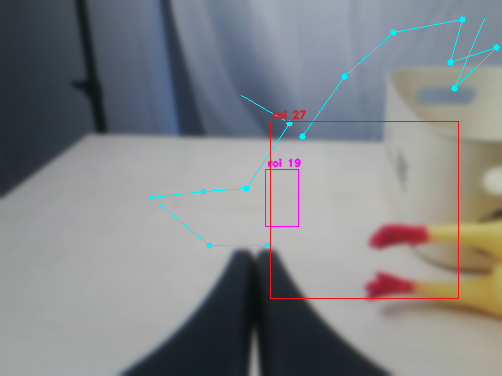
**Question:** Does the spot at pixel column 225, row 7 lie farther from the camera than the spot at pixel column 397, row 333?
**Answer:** Yes

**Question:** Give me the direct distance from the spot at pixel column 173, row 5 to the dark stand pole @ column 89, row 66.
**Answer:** About 22.6 centimeters

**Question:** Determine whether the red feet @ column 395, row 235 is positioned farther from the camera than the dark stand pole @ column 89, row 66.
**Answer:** No

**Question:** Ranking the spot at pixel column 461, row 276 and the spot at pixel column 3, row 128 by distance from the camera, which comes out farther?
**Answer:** The spot at pixel column 3, row 128

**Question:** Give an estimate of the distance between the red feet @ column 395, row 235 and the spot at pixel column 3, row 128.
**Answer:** About 130.2 centimeters

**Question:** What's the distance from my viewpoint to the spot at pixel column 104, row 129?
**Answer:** About 84.7 centimeters

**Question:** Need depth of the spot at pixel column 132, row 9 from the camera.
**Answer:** About 97.5 centimeters

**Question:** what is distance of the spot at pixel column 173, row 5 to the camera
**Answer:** About 85.5 centimeters

